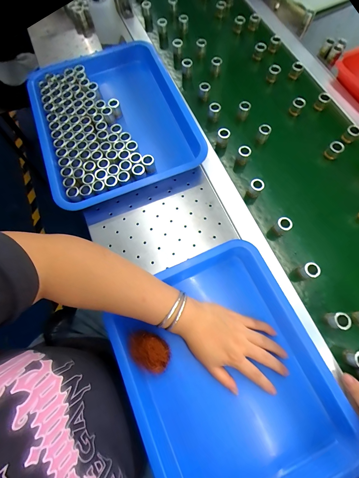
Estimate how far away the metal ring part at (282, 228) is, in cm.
39.8
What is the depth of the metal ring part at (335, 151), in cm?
44.9
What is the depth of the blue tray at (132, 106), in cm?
46.2
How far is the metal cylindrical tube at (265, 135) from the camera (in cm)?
46.0
